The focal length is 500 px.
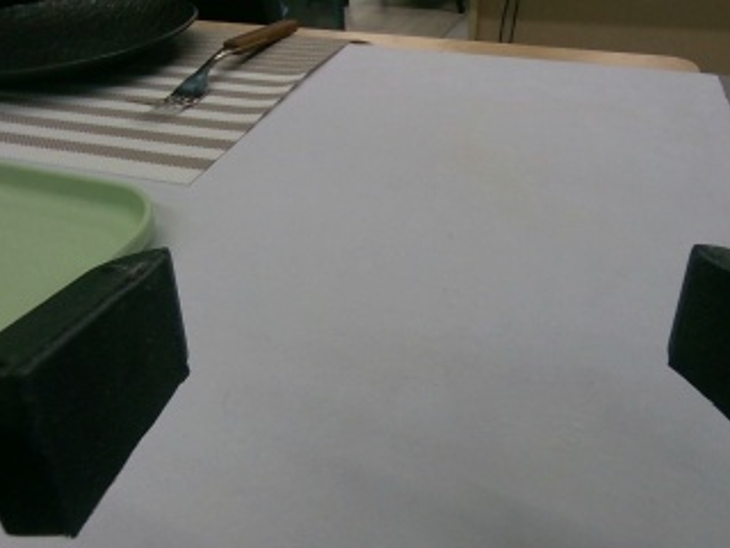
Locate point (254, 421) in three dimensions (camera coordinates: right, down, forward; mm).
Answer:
(-33, 44, 151)

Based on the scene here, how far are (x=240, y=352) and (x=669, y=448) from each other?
0.135 meters

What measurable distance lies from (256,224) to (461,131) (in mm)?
135

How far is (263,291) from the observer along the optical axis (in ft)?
0.635

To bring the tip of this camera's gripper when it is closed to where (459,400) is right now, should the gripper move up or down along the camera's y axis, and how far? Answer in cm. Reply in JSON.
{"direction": "down", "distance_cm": 3.2}

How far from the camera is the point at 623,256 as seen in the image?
0.637 feet

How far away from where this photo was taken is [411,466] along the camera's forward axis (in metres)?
0.136

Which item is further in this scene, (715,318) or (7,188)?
(7,188)

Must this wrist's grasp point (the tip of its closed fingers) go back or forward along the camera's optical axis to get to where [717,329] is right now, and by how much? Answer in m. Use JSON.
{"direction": "back", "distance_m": 0.034}

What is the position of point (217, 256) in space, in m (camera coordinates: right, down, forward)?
(-0.061, -0.007, 0.211)

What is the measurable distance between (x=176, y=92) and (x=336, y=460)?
295 millimetres

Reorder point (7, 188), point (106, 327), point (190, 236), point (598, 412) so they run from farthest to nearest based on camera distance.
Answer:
point (7, 188)
point (190, 236)
point (598, 412)
point (106, 327)

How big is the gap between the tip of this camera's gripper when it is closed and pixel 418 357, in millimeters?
57

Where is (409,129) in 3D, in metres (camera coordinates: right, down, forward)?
(0.027, -0.085, 0.291)

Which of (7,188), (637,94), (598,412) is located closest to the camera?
(598,412)

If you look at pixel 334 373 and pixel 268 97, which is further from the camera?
pixel 268 97

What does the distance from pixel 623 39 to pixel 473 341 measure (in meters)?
1.470

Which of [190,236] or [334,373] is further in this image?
[190,236]

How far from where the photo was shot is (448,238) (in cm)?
21.1

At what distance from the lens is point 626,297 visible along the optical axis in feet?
0.581

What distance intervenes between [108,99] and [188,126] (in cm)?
8.4

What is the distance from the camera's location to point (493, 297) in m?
0.183

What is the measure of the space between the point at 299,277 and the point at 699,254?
0.470 feet

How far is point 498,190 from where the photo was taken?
0.773 ft

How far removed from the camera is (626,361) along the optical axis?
0.156 m

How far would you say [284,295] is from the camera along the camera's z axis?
7.53 inches

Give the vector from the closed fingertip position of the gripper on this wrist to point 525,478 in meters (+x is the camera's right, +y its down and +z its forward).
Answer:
(0.028, 0.048, 0.019)
